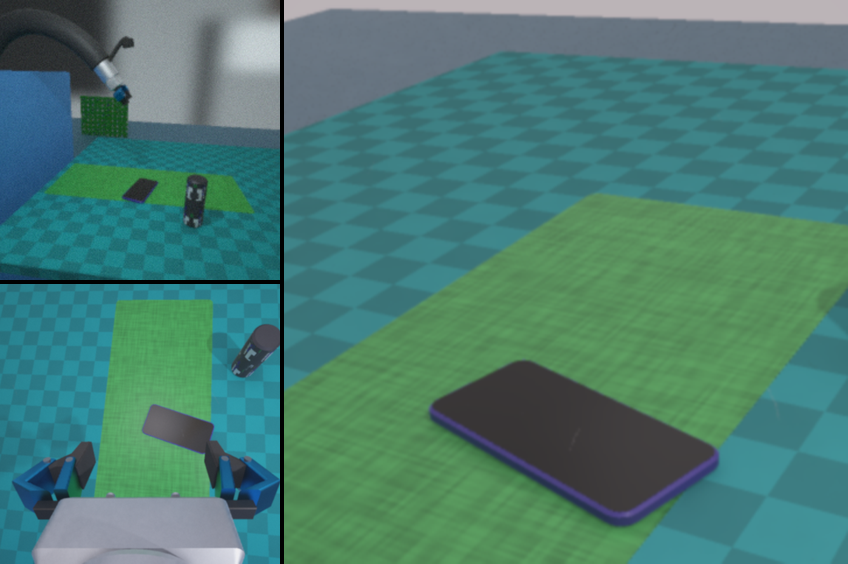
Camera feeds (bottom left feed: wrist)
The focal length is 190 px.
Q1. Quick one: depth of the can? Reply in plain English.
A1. Looks like 34.7cm.

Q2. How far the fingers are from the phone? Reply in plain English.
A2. I'd put it at 29.9cm.

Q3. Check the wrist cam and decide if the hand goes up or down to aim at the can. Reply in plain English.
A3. The gripper should go up.

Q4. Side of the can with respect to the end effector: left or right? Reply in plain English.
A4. Confirmed: right.

